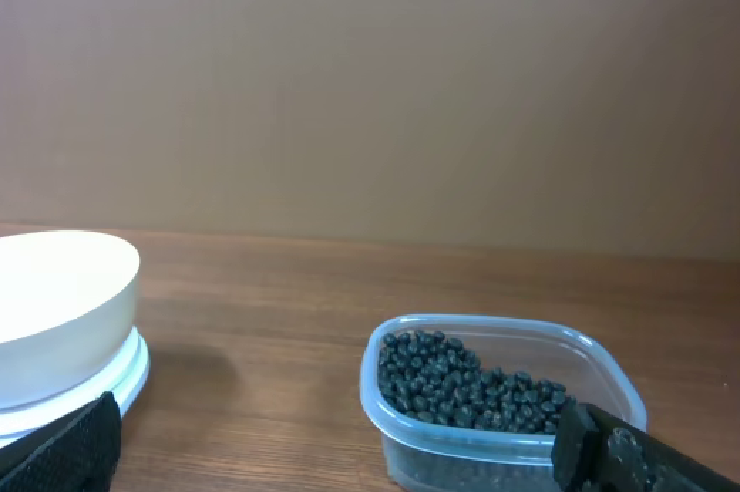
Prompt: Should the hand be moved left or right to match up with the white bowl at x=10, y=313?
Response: left

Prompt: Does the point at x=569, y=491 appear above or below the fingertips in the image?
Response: below

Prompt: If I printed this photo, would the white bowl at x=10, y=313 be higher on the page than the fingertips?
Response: yes

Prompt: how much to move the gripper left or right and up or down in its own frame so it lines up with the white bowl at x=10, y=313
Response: 27.2 centimeters left; 12.5 centimeters down

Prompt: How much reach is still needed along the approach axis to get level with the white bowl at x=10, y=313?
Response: 24.3 centimeters

